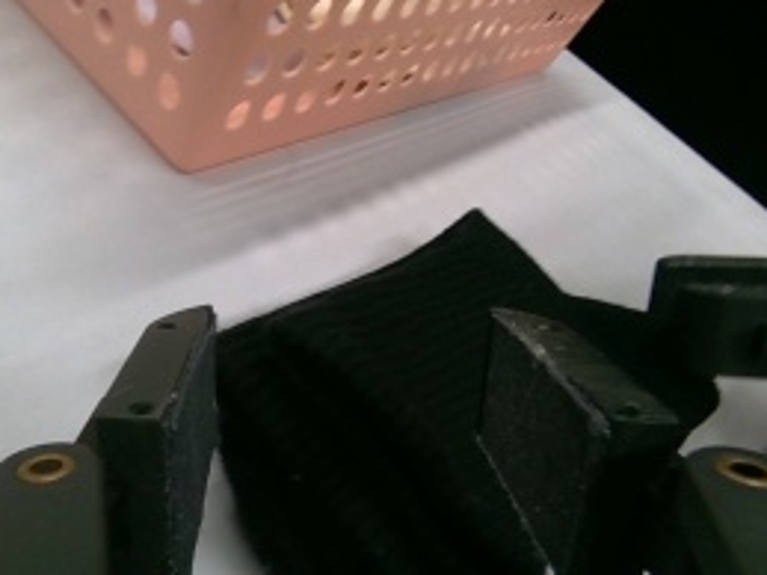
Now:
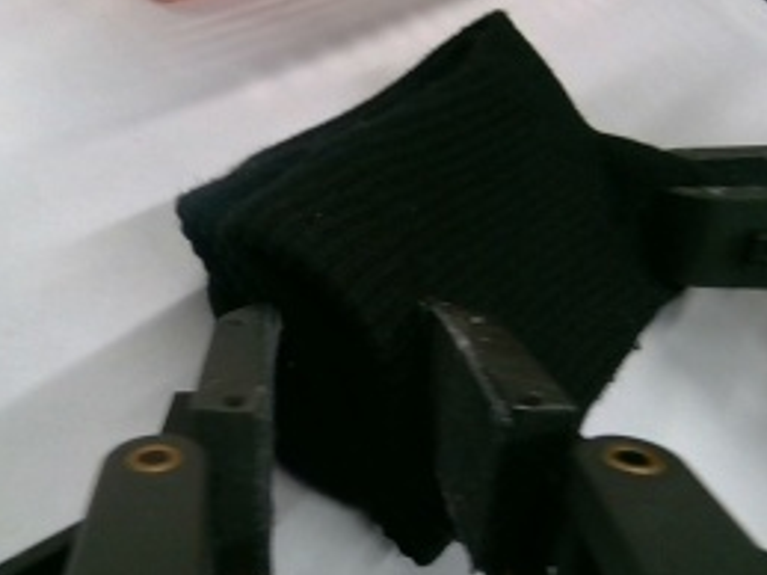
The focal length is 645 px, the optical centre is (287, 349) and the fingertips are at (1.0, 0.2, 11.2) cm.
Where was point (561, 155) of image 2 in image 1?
[546, 308]
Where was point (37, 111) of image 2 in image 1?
[69, 273]
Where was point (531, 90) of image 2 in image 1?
[511, 260]
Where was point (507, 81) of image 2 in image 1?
[491, 252]
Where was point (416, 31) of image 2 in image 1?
[404, 198]
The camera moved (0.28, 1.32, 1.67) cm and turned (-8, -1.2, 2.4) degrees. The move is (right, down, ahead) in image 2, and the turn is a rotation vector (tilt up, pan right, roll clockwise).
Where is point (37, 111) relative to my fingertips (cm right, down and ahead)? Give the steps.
Same point in image 1: (69, 273)
Lens distortion: small
Without the rotation = (69, 273) rotated by (8, 1.2, -2.4) degrees = (74, 190)
Shift in y = 190 - 111 = 79 px
Pixels from centre = 190 - 349 = -159 px
Depth = (focal length · move down - pixels from centre · move ahead) / shift = (645 · 1.32 - (-159) · 1.67) / 79 = (851.4 - (-265.53)) / 79 = 1116.93 / 79 = 14.1 cm
Right of the camera = (x - centre x) · depth / focal length = (37 - 287) · 14.1 / 645 = -5.5 cm
Down from the camera = (y - centre y) · depth / focal length = (111 - 349) · 14.1 / 645 = -5.2 cm
From the fingertips = (right, down, depth) - fingertips = (-5.5, -5.2, 14.1) - (1.0, 0.2, 11.2) = (-6.5, -5.4, 2.9) cm
Between the fingers? no
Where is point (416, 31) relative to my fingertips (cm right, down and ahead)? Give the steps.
Same point in image 1: (404, 198)
Lens distortion: small
Without the rotation = (404, 198) rotated by (8, 1.2, -2.4) degrees = (415, 93)
Shift in y = 93 - 31 = 62 px
Pixels from centre = 93 - 349 = -256 px
Depth = (focal length · move down - pixels from centre · move ahead) / shift = (645 · 1.32 - (-256) · 1.67) / 62 = (851.4 - (-427.52)) / 62 = 1278.92 / 62 = 20.6 cm
Right of the camera = (x - centre x) · depth / focal length = (416 - 287) · 20.6 / 645 = 4.1 cm
Down from the camera = (y - centre y) · depth / focal length = (31 - 349) · 20.6 / 645 = -10.2 cm
From the fingertips = (right, down, depth) - fingertips = (4.1, -10.2, 20.6) - (1.0, 0.2, 11.2) = (3.1, -10.4, 9.4) cm
Between the fingers? no
